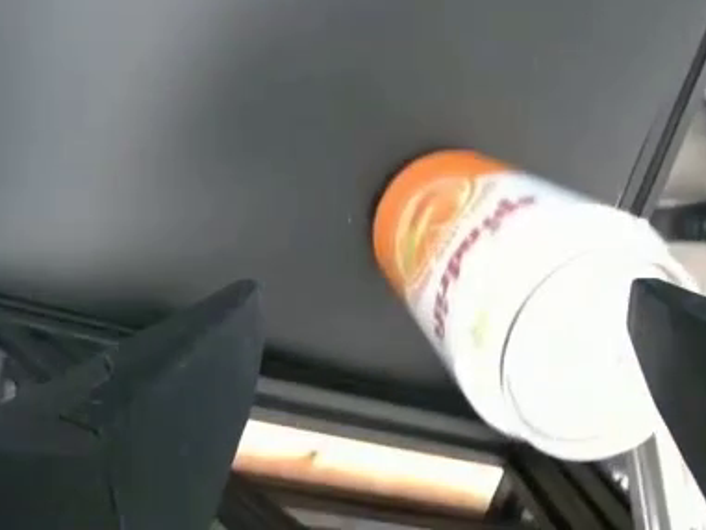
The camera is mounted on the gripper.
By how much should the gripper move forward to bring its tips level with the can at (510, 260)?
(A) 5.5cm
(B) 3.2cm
(B)
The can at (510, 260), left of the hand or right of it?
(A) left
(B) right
(B)
